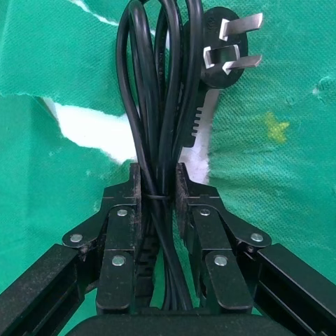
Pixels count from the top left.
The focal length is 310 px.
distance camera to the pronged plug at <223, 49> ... 15.0cm
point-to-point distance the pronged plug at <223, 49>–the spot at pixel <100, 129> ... 8.7cm
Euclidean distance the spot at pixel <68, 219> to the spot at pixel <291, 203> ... 14.4cm
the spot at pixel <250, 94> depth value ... 17.5cm
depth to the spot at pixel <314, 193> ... 18.0cm
